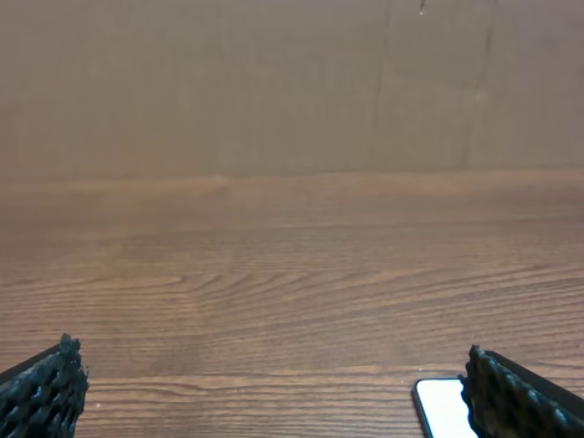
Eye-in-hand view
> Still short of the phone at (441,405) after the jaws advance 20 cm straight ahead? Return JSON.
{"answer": false}
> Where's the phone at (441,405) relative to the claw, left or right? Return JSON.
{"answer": "right"}
